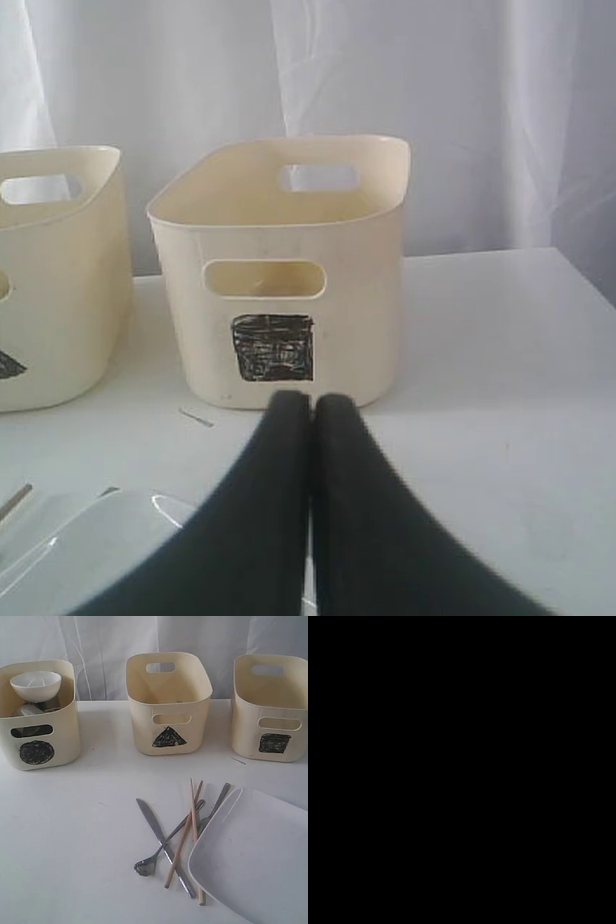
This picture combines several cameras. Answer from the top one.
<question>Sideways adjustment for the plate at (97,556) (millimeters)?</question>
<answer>My estimate is 117 millimeters left.</answer>
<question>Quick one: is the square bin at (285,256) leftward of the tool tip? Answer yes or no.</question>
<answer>yes</answer>
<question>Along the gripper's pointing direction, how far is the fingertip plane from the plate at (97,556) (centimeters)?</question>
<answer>About 22.0 centimeters along the axis.</answer>
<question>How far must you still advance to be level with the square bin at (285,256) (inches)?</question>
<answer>That'd be 12.9 inches.</answer>
